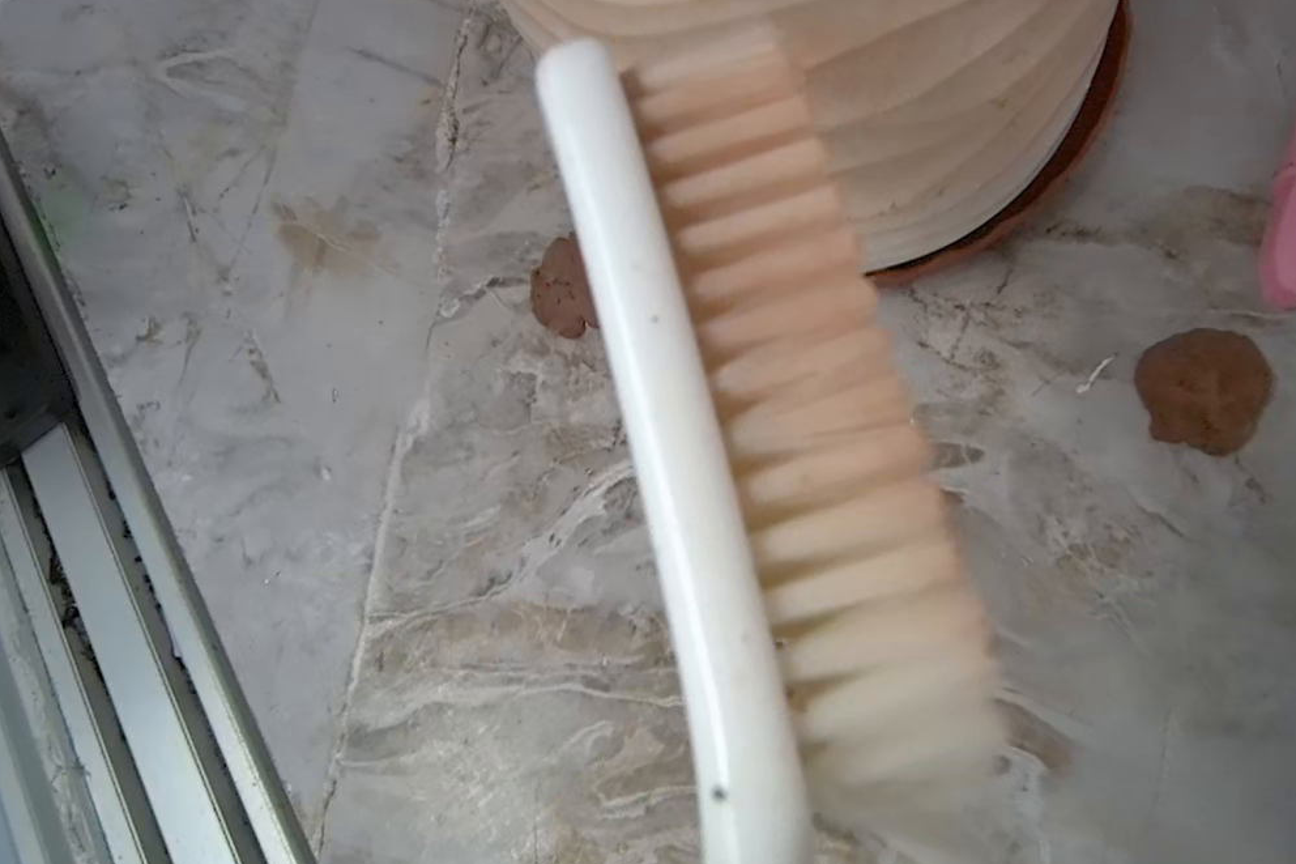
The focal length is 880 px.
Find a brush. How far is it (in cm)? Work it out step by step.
Position in the image: (828, 625)
Edges: (672, 635), (974, 590)
Size in the image = √((974 - 672)² + (635 - 590)²) = 305 px
Physical size ≈ 3.1 cm
Distance = focal length × physical size / size in the image = 880 × 3.1 / 305 = 8.9 cm
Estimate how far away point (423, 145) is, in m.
0.39
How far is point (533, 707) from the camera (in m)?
0.30
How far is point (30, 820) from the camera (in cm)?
31.9
